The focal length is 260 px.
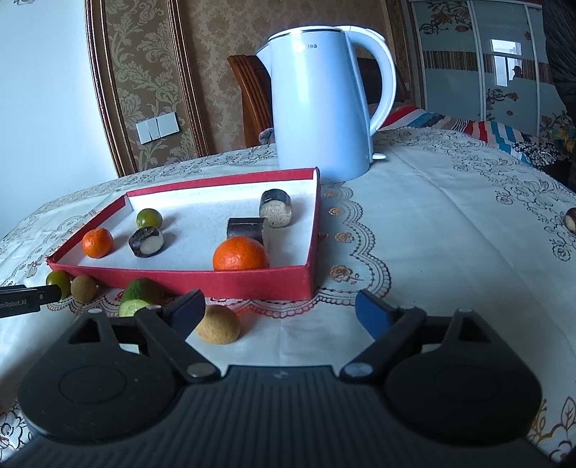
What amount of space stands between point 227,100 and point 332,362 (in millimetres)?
1268

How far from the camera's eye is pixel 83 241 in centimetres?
27.6

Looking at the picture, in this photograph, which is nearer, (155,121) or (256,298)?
(256,298)

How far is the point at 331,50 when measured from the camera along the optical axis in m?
0.298

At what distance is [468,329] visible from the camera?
69 millimetres

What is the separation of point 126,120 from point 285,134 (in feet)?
2.662

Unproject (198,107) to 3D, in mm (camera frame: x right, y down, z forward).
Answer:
(-357, -532, 1067)

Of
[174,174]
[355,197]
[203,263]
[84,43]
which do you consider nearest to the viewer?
[203,263]

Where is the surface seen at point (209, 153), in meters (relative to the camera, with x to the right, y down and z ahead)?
(-0.315, -0.334, 1.153)

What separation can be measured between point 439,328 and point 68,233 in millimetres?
535

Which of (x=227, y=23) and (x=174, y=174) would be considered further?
(x=227, y=23)

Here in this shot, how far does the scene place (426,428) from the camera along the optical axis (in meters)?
0.034

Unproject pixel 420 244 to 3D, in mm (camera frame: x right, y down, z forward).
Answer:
(127, 16, 218)

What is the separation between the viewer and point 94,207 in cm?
49.6

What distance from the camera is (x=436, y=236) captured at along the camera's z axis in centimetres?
22.2

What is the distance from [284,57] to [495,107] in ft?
10.873

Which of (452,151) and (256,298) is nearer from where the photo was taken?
(256,298)

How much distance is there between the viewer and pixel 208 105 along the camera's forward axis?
1.115 m

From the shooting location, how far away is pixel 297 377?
54 millimetres

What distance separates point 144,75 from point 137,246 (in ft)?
3.057

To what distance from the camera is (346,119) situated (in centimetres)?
34.6

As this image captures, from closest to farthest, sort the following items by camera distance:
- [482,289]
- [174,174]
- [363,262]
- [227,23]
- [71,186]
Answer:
[482,289]
[363,262]
[174,174]
[71,186]
[227,23]

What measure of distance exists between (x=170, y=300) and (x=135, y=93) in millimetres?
980
